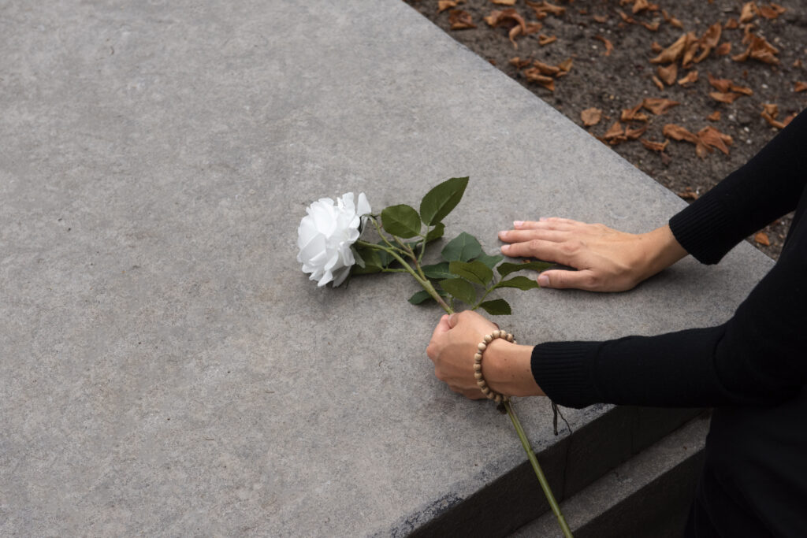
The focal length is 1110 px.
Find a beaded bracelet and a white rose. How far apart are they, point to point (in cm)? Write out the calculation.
Beaded bracelet: pixel (478, 365), depth ≈ 101.8 cm
White rose: pixel (330, 237), depth ≈ 107.8 cm
Offset across the image ≈ 18.4 cm
Depth offset = 107.8 - 101.8 = 6.0 cm
Distance = sqrt(offset across the image^2 + depth offset^2) = sqrt(18.4^2 + 6.0^2) = 19.4 cm
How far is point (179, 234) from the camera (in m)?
1.24
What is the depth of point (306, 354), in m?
1.12
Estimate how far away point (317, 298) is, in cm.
117.1
